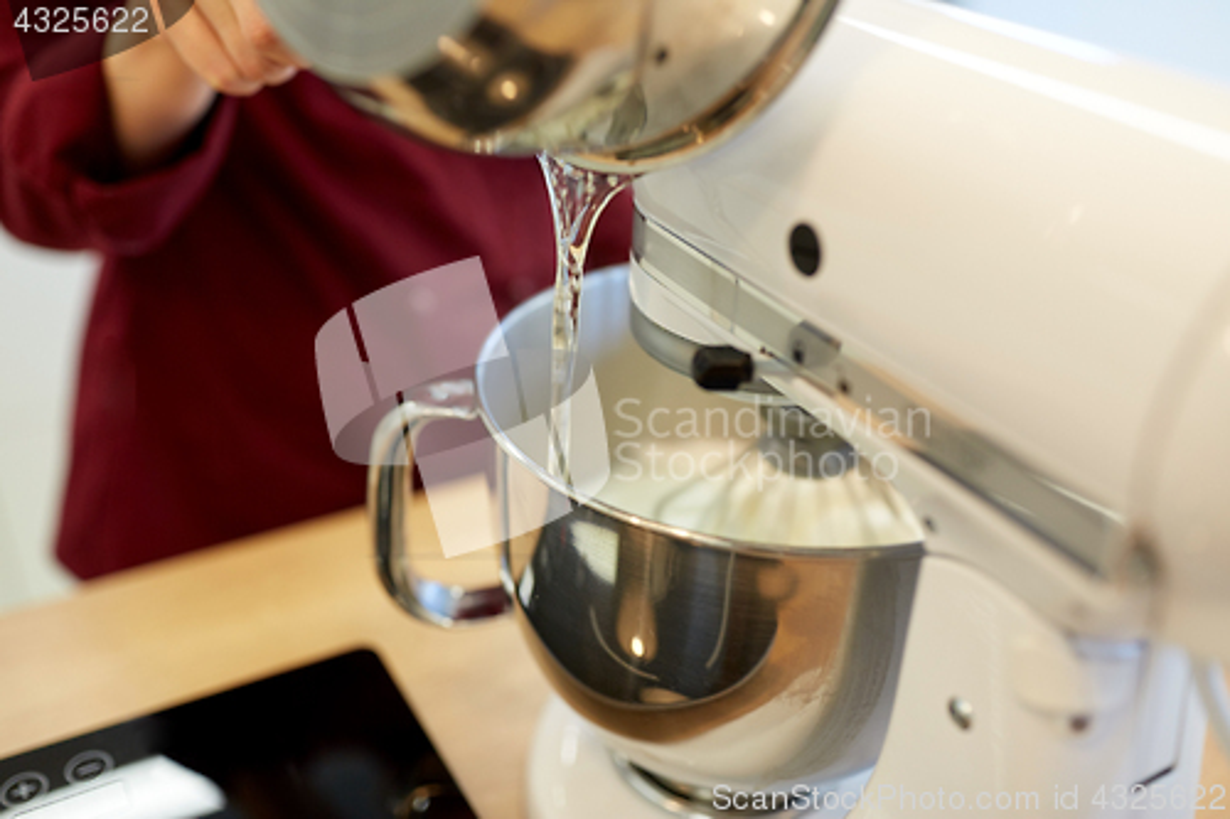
Side to side, the width of the pot handle seen at (x=397, y=502) is about 2.6 in.
Based on the photo, the length of the pot handle seen at (x=397, y=502) is estimated at 3.9 in.
Relative to the camera, the pot handle seen at (x=397, y=502) sits at a depth of 27.3 in.
